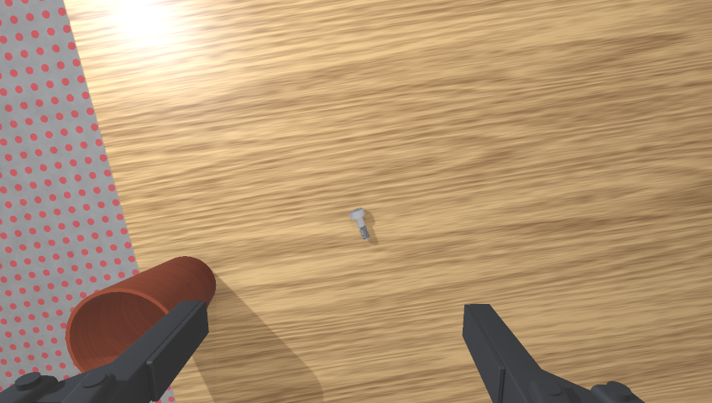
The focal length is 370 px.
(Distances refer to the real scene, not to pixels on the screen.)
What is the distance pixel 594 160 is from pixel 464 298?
0.195 meters

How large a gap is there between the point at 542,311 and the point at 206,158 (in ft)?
1.293

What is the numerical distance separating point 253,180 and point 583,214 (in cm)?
34.4

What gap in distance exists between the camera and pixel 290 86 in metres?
0.362

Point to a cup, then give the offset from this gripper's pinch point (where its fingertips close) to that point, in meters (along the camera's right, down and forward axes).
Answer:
(133, 314), offset (-0.203, 0.066, 0.222)

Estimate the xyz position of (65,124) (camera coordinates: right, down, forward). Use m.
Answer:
(-0.951, -0.251, 1.215)

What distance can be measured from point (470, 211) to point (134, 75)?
359 mm

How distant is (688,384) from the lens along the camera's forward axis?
429 millimetres

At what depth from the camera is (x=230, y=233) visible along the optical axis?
38.7 cm

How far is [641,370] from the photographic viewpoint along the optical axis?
424mm

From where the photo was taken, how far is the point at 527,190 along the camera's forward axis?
38.5 centimetres

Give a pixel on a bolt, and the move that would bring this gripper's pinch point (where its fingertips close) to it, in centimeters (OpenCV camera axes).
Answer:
(359,221), offset (1.1, -2.0, 24.7)

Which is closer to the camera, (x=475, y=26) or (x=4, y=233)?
(x=475, y=26)

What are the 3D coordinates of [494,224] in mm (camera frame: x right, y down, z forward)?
(146, 24, 391)

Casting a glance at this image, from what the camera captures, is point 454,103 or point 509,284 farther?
point 509,284

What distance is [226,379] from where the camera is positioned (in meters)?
0.417

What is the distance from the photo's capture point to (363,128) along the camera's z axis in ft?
1.215

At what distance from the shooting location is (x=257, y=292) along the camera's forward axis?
0.399 meters

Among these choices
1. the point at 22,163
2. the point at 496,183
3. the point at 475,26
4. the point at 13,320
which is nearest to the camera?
the point at 475,26
